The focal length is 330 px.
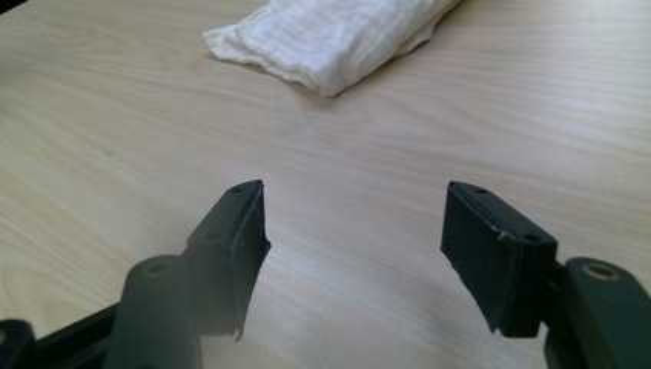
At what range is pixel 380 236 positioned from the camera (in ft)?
0.48

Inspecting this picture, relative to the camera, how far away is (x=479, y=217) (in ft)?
0.26

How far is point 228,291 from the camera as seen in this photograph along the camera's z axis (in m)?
0.07

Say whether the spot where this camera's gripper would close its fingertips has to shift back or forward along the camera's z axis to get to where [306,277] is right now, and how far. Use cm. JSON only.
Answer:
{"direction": "forward", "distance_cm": 2.8}

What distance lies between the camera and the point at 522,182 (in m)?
0.15

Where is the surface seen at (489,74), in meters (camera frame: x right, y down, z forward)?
(0.098, -0.066, 0.196)

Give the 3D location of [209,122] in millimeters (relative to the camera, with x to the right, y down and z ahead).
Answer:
(-75, -41, 217)

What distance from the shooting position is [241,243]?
0.251 feet

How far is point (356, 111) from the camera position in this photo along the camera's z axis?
0.646 feet

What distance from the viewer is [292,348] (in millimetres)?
124

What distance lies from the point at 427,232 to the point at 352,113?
8.8cm

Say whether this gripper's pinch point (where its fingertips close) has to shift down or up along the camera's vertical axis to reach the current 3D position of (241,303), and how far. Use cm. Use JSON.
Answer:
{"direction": "down", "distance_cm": 1.9}

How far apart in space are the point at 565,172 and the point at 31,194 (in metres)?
0.30

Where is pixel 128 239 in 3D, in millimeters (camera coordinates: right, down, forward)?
(-101, 28, 170)

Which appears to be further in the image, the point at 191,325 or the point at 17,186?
the point at 17,186

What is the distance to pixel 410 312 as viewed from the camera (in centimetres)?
12.4

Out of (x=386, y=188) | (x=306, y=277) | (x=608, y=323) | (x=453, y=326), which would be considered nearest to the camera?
(x=608, y=323)

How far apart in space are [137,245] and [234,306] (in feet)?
0.40

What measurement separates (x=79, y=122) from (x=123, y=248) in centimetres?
14.0

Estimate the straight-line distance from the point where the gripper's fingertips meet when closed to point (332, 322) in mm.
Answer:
47

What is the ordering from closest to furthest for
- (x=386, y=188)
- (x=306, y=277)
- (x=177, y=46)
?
(x=306, y=277) → (x=386, y=188) → (x=177, y=46)

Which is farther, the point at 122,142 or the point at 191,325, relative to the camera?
the point at 122,142

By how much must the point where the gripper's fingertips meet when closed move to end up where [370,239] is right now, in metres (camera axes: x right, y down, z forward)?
(0.011, 0.015, 0.034)

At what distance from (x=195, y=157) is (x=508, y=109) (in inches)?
7.01

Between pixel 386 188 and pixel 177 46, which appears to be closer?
pixel 386 188

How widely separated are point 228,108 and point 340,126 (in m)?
0.08

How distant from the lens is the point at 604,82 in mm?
176
